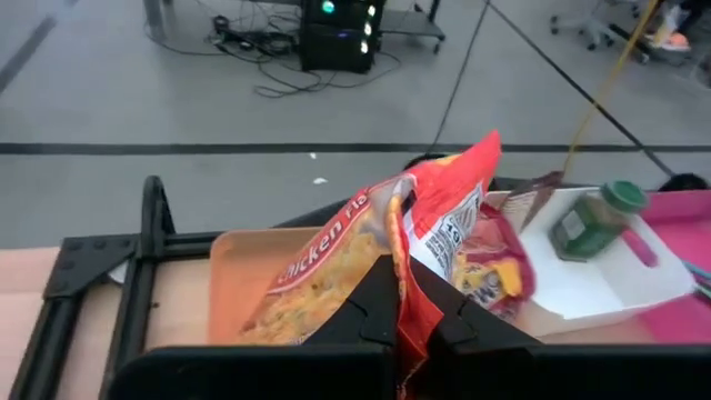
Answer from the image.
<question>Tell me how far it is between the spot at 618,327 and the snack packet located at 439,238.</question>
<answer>40.3 cm.</answer>
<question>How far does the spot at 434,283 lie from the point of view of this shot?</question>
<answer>8.3 cm.</answer>
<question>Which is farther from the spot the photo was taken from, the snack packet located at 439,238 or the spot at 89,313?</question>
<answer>The spot at 89,313.</answer>
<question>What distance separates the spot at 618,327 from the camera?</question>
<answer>39.6 cm.</answer>
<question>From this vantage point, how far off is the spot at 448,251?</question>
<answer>12.1 cm.</answer>
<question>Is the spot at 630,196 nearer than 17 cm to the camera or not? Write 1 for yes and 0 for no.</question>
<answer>0</answer>
